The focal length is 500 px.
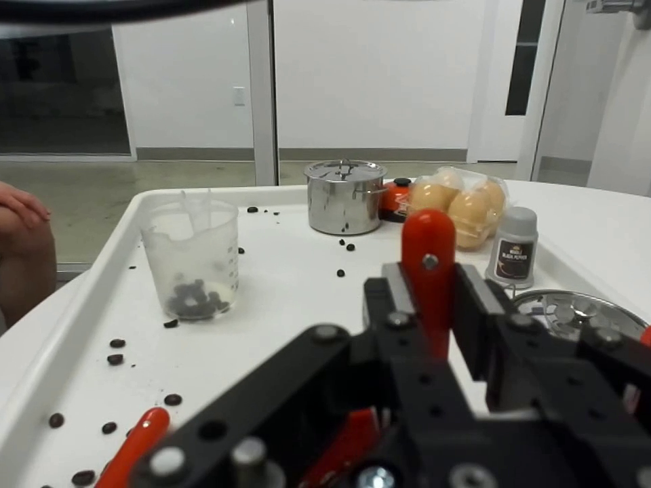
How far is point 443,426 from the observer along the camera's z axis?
0.282ft

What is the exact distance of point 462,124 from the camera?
3.096 meters

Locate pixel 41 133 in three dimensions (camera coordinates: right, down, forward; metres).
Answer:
(-1.712, -0.666, 3.039)

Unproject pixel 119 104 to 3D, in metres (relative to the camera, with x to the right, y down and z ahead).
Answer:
(-1.215, -0.826, 2.956)

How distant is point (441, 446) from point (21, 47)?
341.8cm

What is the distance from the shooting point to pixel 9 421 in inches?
11.08

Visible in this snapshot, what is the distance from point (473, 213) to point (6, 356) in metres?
0.429

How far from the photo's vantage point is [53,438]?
0.996ft

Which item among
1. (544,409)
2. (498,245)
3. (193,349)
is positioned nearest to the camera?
(544,409)

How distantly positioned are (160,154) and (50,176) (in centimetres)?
61.6

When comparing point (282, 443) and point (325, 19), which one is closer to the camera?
point (282, 443)

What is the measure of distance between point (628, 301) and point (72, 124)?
3.240 metres

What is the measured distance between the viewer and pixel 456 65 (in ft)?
9.663

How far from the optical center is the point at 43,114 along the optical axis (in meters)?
2.985

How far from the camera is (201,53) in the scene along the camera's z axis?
111.18 inches

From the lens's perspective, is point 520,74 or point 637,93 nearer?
point 637,93

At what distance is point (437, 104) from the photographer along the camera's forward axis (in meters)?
3.041

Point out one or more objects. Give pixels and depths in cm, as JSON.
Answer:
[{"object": "lidded pot", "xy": [344, 204], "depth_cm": 55.0}, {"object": "spoon", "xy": [428, 238], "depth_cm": 16.2}, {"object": "measuring cup", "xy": [186, 257], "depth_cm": 38.4}]
